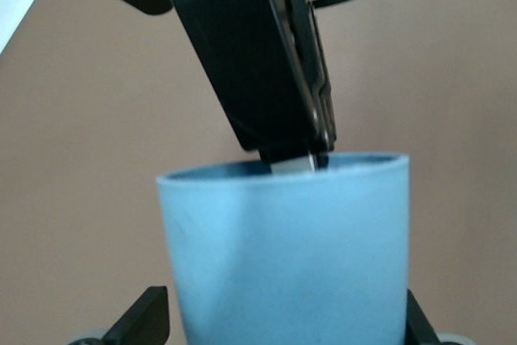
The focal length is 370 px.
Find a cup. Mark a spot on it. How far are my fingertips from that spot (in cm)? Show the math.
Where the fingertips would meet: pixel (278, 310), depth ≈ 16.4 cm
Cup: pixel (289, 263), depth ≈ 9.7 cm
Ahead = object depth - fingertip depth = 9.7 - 16.4 = -6.7 cm
Right of the fingertips ≈ 0.7 cm
Down from the fingertips ≈ -3.8 cm
Straight-line distance = √(ahead² + right² + down²) = √((-6.7)² + 0.7² + (-3.8)²) = 7.7 cm
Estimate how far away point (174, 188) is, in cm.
10.1
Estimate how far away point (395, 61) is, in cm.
58.3
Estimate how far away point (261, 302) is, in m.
0.101
